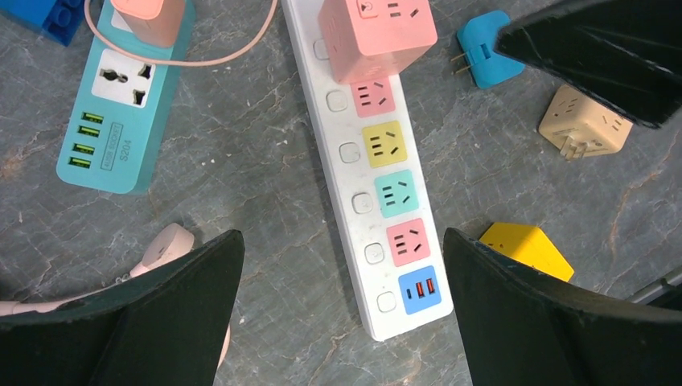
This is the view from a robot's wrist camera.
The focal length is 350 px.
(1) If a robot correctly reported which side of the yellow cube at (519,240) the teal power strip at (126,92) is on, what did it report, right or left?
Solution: left
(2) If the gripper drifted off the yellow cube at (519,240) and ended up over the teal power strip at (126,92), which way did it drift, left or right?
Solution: left
